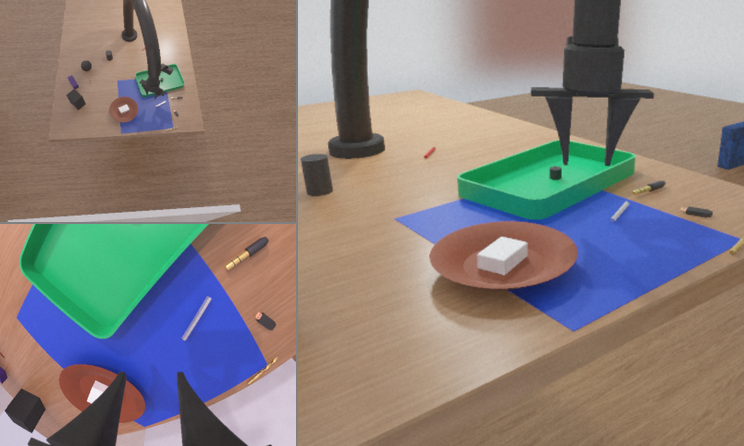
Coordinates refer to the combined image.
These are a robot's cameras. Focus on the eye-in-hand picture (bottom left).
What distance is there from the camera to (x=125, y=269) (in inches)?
6.05

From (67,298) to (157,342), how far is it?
11.9cm

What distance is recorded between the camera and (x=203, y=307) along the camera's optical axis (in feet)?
0.530

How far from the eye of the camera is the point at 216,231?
0.127 meters

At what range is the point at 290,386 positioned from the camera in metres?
0.415

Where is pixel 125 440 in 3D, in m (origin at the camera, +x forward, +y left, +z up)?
(1.589, 0.270, -1.185)

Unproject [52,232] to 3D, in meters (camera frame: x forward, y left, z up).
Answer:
(0.140, 0.111, 0.109)

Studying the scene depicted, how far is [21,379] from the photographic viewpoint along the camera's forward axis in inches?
11.53

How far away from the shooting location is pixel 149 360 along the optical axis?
0.210 meters

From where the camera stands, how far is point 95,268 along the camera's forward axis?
0.156 m

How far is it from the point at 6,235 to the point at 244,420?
77.4 cm

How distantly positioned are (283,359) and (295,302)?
0.093 meters

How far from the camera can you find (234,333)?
0.586 ft

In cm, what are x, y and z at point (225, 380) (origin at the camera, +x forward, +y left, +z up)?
(21.8, -10.9, -7.0)

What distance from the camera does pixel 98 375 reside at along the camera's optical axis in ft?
0.745

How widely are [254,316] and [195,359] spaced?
9.0 cm
